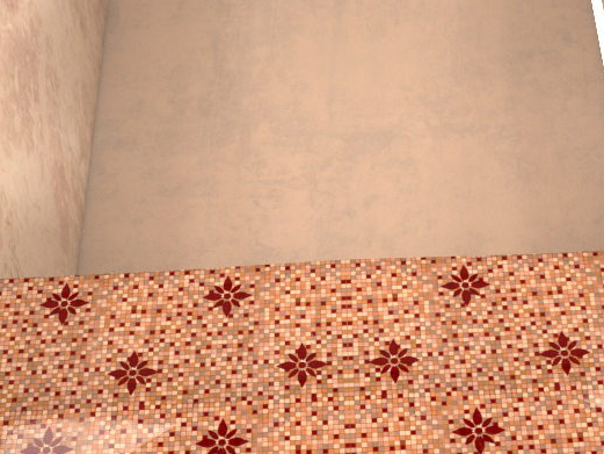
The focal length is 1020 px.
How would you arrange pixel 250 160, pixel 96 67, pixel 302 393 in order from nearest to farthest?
pixel 302 393 < pixel 250 160 < pixel 96 67

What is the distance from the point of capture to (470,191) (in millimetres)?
7323

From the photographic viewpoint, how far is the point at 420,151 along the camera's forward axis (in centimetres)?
755

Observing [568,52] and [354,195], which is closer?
[354,195]

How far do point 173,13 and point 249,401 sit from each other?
18.8 feet

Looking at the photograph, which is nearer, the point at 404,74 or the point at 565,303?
the point at 565,303

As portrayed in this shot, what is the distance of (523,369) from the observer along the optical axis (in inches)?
130

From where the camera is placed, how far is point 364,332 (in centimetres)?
344

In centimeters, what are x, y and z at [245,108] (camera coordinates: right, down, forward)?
(-43, -89, 792)

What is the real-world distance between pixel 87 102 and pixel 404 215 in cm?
251

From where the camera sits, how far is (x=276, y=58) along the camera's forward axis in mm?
8167

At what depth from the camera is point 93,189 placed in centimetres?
762

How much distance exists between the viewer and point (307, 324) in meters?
3.47

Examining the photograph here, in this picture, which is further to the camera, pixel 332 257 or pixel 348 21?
pixel 348 21

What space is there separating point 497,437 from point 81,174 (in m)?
4.97

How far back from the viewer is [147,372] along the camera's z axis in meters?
3.43

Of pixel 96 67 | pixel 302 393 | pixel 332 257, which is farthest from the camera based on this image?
pixel 96 67

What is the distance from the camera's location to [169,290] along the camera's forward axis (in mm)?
3597

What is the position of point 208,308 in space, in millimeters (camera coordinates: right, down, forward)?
(-323, 282, 3544)

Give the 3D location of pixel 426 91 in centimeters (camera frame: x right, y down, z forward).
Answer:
(95, -103, 786)

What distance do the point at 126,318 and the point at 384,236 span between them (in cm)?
382

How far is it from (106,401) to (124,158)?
454cm

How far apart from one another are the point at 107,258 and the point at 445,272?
4.18 metres
